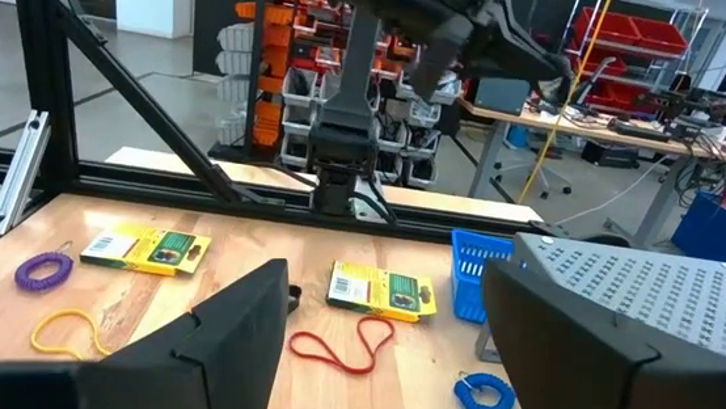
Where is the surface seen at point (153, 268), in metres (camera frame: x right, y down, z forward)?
(-0.219, 0.066, 0.432)

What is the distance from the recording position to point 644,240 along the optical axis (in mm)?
2766

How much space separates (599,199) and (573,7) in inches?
85.06

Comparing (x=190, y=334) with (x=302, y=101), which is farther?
(x=302, y=101)

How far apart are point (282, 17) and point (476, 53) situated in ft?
7.27

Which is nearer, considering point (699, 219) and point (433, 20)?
point (433, 20)

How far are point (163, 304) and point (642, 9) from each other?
525.3cm

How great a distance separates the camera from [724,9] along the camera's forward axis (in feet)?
13.85

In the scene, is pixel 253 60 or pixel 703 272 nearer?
pixel 703 272

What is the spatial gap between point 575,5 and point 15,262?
4981 millimetres

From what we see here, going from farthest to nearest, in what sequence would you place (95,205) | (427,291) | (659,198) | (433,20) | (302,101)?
(659,198) > (302,101) > (95,205) > (427,291) > (433,20)

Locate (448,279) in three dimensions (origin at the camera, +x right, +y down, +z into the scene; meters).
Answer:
(0.107, 0.094, 0.538)

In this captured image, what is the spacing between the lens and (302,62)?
2176mm

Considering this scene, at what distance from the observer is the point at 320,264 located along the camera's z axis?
1.679 feet

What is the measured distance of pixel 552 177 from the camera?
361.1cm

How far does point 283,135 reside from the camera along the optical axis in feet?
7.91

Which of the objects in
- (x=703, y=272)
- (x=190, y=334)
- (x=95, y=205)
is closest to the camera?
(x=190, y=334)

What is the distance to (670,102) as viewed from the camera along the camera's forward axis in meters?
2.77

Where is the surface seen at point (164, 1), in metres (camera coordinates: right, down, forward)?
(-2.236, -2.277, 4.609)

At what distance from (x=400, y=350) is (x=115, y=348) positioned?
0.25m

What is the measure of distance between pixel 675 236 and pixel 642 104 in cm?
93.4

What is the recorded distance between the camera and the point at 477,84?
2.06 metres

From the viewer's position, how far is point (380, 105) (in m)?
2.22
